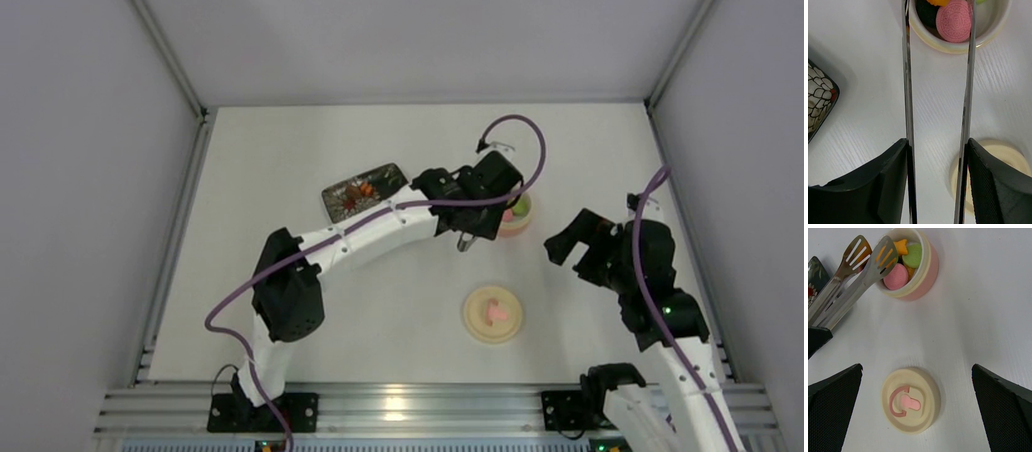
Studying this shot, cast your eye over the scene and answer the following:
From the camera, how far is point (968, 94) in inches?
10.89

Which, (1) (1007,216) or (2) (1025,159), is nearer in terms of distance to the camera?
(1) (1007,216)

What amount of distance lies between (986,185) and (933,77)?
0.206 m

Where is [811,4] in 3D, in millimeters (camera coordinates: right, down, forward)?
(-133, -133, 268)

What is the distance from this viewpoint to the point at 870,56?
0.906 feet

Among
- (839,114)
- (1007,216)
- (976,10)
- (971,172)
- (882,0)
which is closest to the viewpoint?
(1007,216)

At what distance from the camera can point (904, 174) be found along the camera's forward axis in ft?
0.433

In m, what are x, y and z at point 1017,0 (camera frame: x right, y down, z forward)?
(0.123, -0.140, 0.255)

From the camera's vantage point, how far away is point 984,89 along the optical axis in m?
0.277

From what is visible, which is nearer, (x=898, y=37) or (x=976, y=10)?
(x=976, y=10)

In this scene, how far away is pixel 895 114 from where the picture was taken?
0.289 meters

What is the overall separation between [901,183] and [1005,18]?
0.635 feet

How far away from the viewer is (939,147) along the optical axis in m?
0.295

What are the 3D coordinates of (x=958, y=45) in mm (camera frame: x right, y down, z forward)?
(41, -70, 220)

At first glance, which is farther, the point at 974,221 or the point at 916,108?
the point at 974,221

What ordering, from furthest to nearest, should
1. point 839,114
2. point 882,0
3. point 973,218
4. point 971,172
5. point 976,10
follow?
point 973,218
point 839,114
point 882,0
point 976,10
point 971,172

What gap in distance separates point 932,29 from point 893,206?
0.196m

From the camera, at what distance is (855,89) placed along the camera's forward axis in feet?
0.934

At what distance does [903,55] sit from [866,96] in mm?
73

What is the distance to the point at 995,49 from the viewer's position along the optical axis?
0.876ft

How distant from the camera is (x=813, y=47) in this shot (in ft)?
0.909

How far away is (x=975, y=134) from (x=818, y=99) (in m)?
0.212

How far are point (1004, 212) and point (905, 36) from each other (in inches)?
9.69
